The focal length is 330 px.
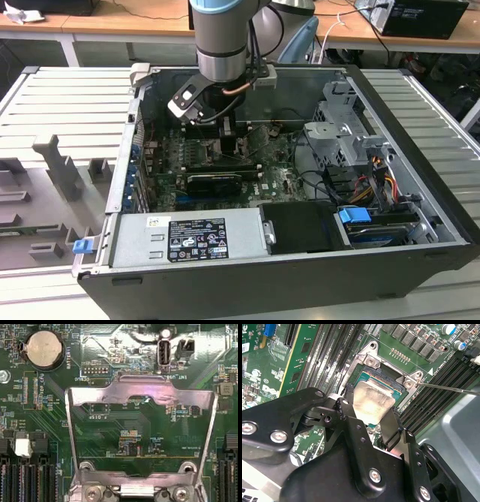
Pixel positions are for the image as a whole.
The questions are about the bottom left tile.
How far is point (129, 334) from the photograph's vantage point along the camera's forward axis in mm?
186

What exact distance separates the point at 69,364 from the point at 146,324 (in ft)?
0.159

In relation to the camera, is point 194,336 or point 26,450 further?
point 194,336

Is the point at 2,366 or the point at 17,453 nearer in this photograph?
the point at 17,453

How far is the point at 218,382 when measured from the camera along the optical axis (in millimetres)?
180

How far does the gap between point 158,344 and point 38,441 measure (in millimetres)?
80

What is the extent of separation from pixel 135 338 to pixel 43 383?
5.7cm

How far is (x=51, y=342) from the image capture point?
18.1 centimetres

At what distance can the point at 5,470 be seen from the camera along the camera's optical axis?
0.176 metres

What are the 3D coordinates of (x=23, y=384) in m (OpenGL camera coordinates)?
(-0.053, 0.016, -0.185)

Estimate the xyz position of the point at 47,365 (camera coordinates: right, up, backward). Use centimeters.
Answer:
(-3.9, 2.5, -18.0)

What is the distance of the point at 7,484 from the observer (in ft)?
0.577

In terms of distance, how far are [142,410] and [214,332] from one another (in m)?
0.059

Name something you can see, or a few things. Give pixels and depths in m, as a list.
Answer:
- cpu cover (143,387): 0.179 m

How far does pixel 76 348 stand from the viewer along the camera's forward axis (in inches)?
7.33

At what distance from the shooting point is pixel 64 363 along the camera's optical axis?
18.5cm

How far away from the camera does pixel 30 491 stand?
0.175 metres
